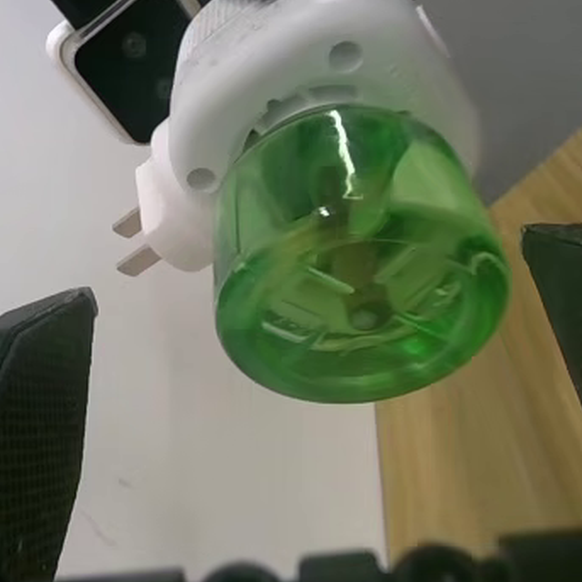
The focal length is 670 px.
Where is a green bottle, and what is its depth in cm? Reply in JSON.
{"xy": [362, 280], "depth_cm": 10.3}
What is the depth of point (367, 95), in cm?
11.6
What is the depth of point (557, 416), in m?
0.39
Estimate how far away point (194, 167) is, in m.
0.13
